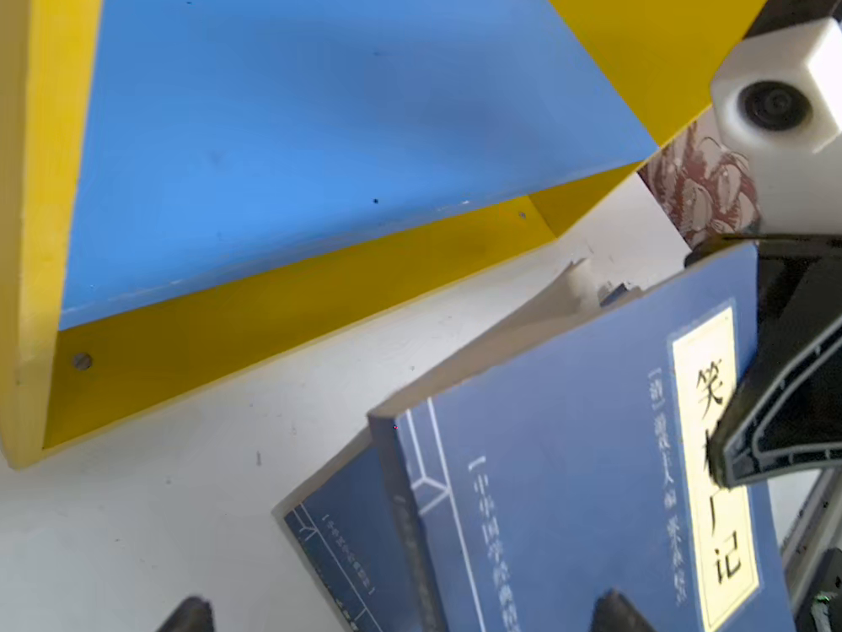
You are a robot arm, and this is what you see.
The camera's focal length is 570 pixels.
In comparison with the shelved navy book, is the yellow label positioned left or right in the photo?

Right.

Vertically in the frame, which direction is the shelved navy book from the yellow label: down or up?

Down.

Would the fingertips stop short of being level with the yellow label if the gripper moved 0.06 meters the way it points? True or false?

True.

